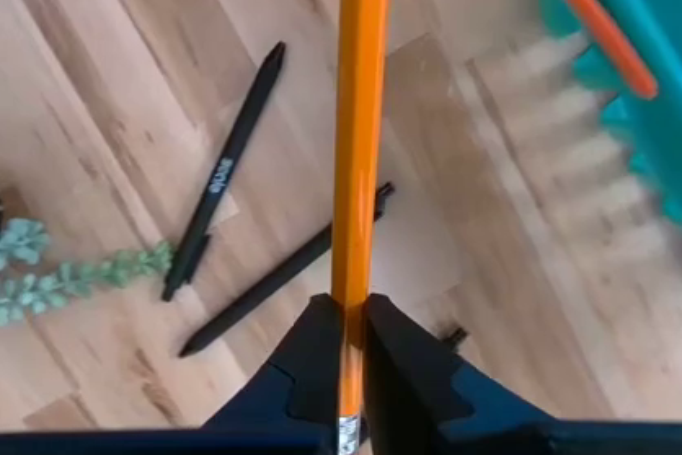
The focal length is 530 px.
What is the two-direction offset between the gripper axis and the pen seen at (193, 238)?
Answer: Left 0.068 m, down 0.045 m
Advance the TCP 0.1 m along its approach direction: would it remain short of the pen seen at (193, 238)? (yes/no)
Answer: Yes
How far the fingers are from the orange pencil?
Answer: 0.045 m
